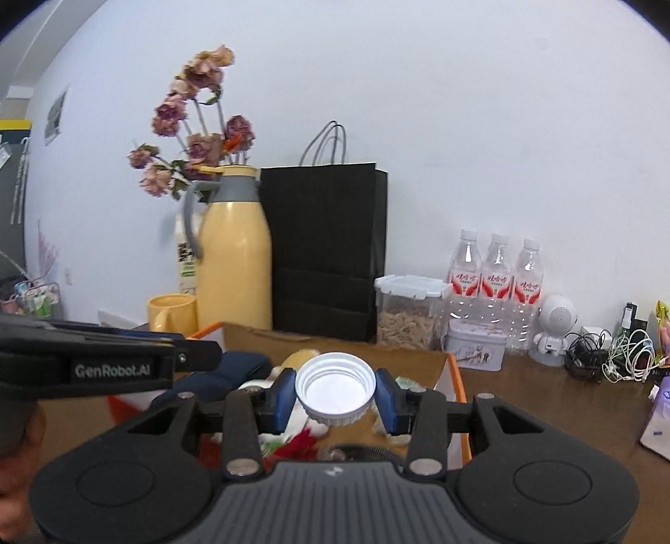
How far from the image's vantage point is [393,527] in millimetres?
40

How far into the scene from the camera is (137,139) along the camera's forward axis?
82.5cm

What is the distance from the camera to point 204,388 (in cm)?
25.6

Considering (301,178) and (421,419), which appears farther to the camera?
(301,178)

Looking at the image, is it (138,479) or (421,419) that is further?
(421,419)

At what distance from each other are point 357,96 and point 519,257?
18.74 inches

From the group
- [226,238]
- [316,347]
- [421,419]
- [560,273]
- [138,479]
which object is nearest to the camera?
[138,479]

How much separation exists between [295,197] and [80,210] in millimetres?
1247

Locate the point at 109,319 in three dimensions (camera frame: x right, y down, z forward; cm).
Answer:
(-96.3, 7.5, 106.8)

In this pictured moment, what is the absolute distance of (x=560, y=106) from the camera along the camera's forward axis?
0.418m

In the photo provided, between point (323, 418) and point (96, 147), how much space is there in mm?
1509

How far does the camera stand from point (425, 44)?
1.580 ft

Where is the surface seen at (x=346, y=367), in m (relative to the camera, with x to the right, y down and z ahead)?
(0.005, 0.030, 0.142)

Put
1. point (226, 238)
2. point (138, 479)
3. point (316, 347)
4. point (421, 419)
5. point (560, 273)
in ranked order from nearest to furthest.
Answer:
point (138, 479), point (421, 419), point (316, 347), point (226, 238), point (560, 273)

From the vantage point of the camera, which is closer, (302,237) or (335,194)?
(335,194)

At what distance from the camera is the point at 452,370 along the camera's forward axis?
0.330 metres

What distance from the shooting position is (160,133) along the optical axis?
21.17 inches

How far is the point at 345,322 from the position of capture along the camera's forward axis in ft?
1.857

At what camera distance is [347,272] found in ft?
1.799

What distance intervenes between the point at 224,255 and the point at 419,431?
1.509 ft

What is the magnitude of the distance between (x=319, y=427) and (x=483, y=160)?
1.816 feet

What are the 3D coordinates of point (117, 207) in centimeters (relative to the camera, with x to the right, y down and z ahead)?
(-82.8, -35.8, 92.4)

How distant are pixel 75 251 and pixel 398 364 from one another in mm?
1582
